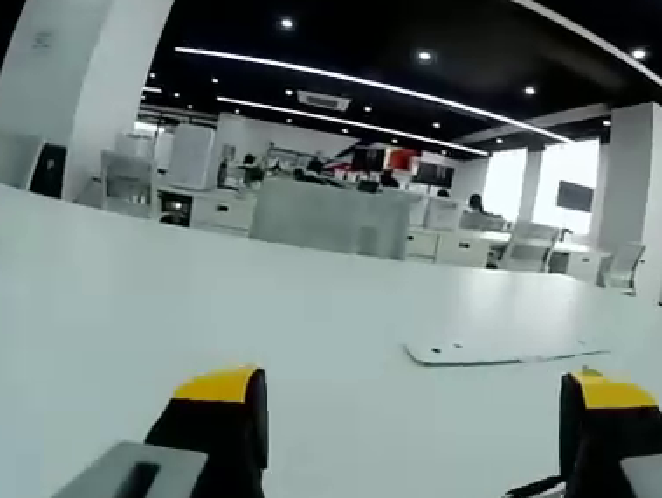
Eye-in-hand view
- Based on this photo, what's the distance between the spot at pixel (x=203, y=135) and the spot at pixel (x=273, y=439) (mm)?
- 2292 mm.
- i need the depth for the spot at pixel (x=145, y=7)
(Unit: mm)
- 2327 mm.
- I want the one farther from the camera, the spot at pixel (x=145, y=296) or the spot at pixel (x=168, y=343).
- The spot at pixel (x=145, y=296).
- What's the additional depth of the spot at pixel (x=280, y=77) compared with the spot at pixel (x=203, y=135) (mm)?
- 2838 mm.
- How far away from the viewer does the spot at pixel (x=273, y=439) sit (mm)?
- 211 mm.
